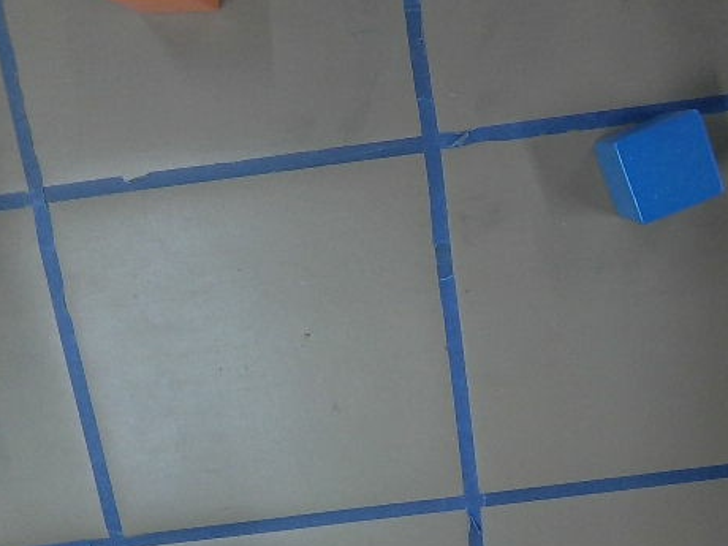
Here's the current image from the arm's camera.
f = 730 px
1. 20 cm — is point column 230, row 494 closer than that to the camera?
No.
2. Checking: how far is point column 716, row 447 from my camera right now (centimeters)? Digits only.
47.0
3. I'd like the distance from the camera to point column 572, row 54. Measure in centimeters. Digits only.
43.7
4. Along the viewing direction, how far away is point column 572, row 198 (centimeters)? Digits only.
45.1
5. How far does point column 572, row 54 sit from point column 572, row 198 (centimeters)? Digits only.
8.6
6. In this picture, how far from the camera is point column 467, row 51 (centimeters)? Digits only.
44.2
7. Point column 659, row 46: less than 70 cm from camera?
Yes.
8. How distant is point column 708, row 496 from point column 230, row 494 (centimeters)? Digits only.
32.7
